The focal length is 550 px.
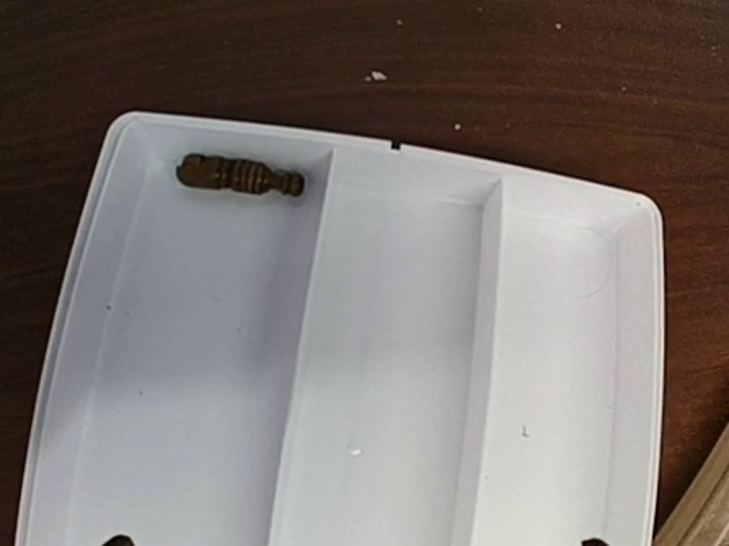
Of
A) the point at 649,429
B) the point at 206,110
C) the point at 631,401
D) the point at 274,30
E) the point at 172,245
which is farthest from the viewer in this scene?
the point at 274,30

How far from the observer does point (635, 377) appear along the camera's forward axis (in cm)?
23.8

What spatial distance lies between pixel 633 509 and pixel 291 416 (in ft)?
0.53

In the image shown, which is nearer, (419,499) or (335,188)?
(419,499)

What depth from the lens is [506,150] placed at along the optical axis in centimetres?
29.9

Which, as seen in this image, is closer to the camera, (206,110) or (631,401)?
(631,401)

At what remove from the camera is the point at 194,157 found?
26.3 centimetres

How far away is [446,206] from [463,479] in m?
0.13

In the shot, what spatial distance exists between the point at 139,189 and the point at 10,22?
196mm

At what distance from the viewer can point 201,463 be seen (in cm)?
23.1

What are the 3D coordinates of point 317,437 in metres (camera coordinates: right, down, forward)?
(-0.021, 0.074, 0.239)

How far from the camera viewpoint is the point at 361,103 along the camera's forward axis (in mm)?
300

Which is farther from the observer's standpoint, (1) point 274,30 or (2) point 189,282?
(1) point 274,30

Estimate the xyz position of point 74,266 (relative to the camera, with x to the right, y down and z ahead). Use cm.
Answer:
(-12.6, -0.4, 21.5)

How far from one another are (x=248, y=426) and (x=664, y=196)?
27.0 cm

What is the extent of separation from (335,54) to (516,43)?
118 millimetres

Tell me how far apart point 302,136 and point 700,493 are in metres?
0.27

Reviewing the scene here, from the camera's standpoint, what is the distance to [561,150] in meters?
0.30

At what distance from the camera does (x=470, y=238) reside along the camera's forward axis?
0.27 metres

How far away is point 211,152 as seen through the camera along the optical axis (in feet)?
0.86

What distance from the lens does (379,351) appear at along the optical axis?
10.00 inches

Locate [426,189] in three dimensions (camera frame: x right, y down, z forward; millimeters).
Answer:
(31, -41, 269)

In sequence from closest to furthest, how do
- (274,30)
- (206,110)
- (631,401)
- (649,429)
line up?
(649,429) < (631,401) < (206,110) < (274,30)
